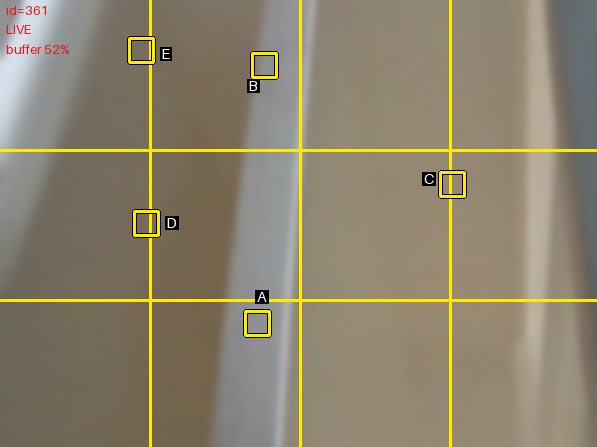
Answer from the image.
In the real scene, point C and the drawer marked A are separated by 0.14 meters, point to point.
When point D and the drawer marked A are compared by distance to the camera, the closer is the drawer marked A.
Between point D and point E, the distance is 0.06 meters.
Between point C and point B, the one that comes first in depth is point B.
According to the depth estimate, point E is 0.25 meters from the camera.
